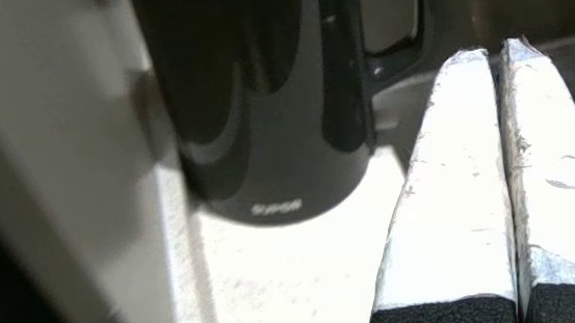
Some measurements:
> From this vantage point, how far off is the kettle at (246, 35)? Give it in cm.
38.9 cm.
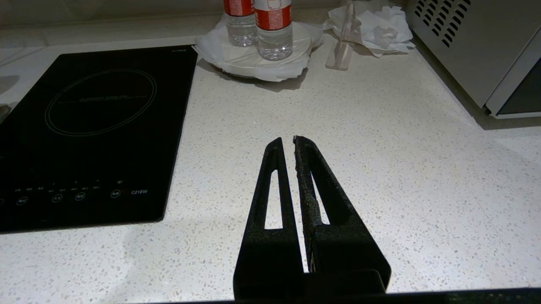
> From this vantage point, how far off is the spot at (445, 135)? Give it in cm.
40.6 cm.
